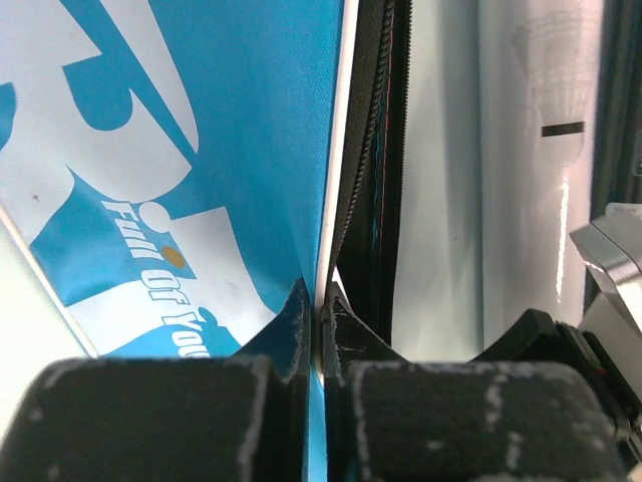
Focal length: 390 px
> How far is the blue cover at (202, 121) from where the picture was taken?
Somewhere near 160 millimetres.
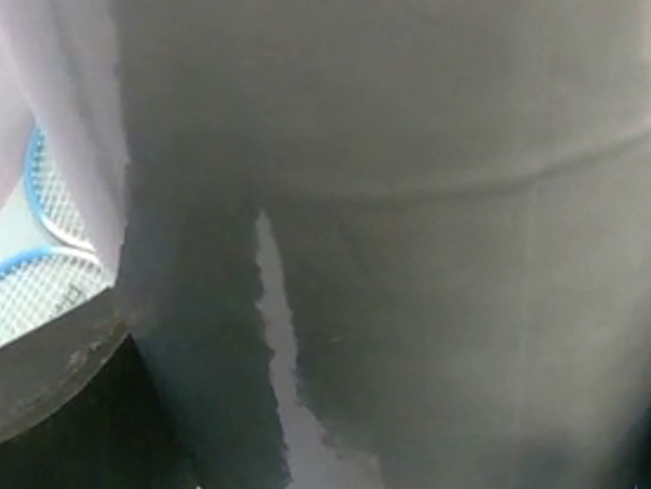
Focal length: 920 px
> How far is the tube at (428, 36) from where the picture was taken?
Somewhere near 56 millimetres.
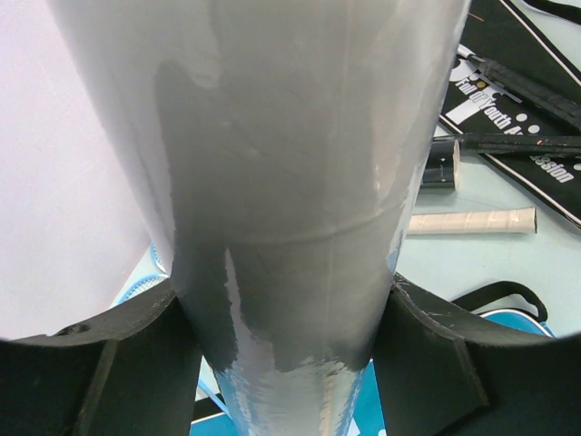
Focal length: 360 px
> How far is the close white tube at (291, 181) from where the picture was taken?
Somewhere near 57 millimetres.
